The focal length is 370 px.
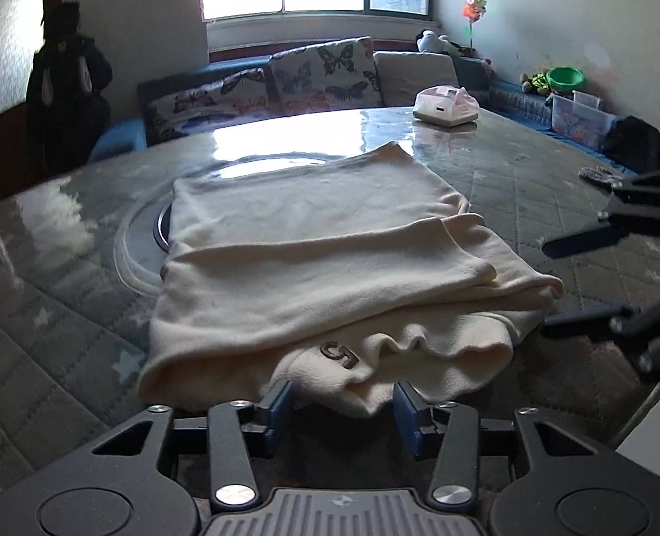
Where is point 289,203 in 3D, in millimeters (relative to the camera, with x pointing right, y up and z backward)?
(-40, 64, -362)

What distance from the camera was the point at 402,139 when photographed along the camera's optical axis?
536mm

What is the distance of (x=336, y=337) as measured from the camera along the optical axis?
7.77 inches

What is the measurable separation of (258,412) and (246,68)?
6.592 feet

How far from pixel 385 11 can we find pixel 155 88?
2.12m

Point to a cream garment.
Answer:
(322, 257)

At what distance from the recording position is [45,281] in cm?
27.7

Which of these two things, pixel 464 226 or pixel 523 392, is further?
pixel 464 226

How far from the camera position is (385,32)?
2.62 m

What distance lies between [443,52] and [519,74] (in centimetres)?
60.4

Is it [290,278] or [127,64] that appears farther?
[127,64]

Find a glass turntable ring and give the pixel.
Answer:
[142,232]

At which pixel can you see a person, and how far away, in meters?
[67,97], 1.126 meters

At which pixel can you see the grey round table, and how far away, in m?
(42, 347), 0.210 m

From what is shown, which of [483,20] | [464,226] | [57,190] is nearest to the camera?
[464,226]

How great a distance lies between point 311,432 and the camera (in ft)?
0.54

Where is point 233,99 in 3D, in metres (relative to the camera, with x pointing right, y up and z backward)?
(-0.486, 0.856, -1.690)

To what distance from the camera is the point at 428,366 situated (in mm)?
186

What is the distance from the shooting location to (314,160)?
467 millimetres

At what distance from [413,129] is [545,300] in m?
0.46

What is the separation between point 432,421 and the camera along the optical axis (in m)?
0.10
